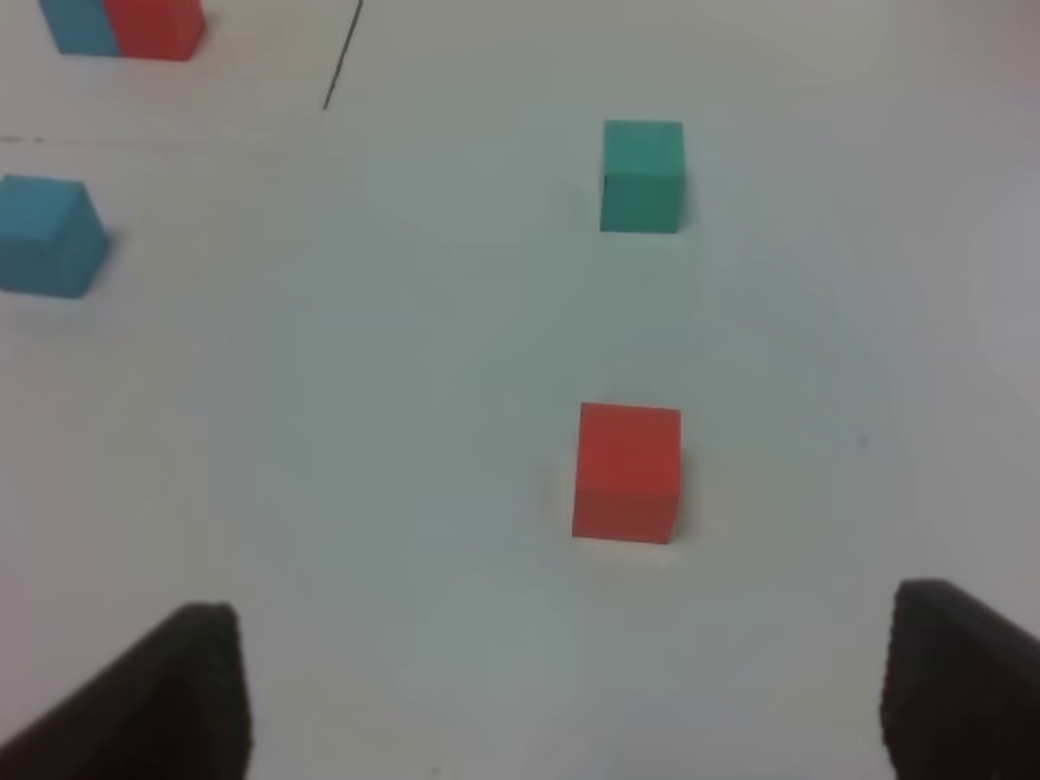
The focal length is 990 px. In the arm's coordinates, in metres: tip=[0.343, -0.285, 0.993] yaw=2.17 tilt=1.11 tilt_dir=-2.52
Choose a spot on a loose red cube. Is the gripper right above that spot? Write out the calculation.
Loose red cube: pixel (629, 472)
Spot straight below the gripper: below the image
Error right in the image ≈ 0.040 m
Error up in the image ≈ 0.167 m
Image right, in the arm's axes = (cos(yaw), sin(yaw)) = (cos(2.17), sin(2.17)) = (-0.564, 0.826)
Image up, in the arm's axes = (-sin(yaw), cos(yaw)) = (-0.826, -0.564)
Move = error right * image right + error up * image up = 0.040 * (-0.564, 0.826) + 0.167 * (-0.826, -0.564) = (-0.161, -0.061) m
Target = tip + move = (0.343, -0.285) + (-0.161, -0.061) = (0.182, -0.346) m
Distance to move = sqrt((-0.161)^2 + (-0.061)^2) = 0.172 m
Lined up (within 0.02 m)? 0.172 >= 0.02, so no
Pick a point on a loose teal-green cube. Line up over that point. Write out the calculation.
Loose teal-green cube: pixel (642, 177)
Spot straight below the gripper: below the image
Error right in the image ≈ 0.062 m
Error up in the image ≈ 0.346 m
Image right, in the arm's axes = (cos(yaw), sin(yaw)) = (cos(2.17), sin(2.17)) = (-0.564, 0.826)
Image up, in the arm's axes = (-sin(yaw), cos(yaw)) = (-0.826, -0.564)
Move = error right * image right + error up * image up = 0.062 * (-0.564, 0.826) + 0.346 * (-0.826, -0.564) = (-0.321, -0.144) m
Target = tip + move = (0.343, -0.285) + (-0.321, -0.144) = (0.022, -0.429) m
Distance to move = sqrt((-0.321)^2 + (-0.144)^2) = 0.352 m
Already lined up (within 0.02 m)? 0.352 >= 0.02, so no
